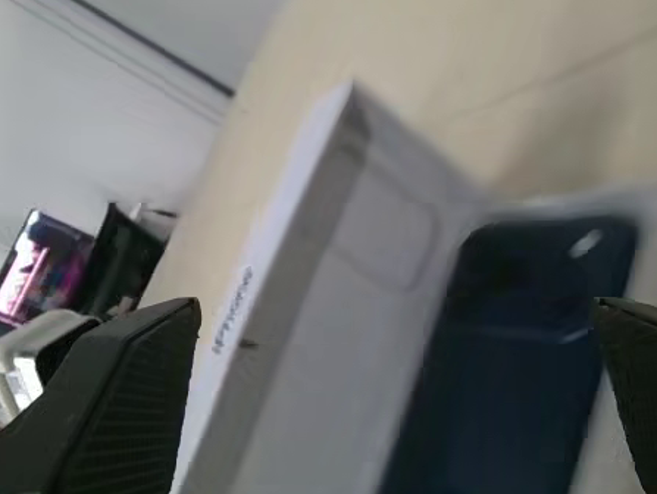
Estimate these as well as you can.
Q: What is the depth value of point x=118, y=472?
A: 6.6 centimetres
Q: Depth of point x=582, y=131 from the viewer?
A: 20.9 centimetres
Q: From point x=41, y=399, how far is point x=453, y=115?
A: 25.9 centimetres
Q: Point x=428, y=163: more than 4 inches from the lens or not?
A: yep
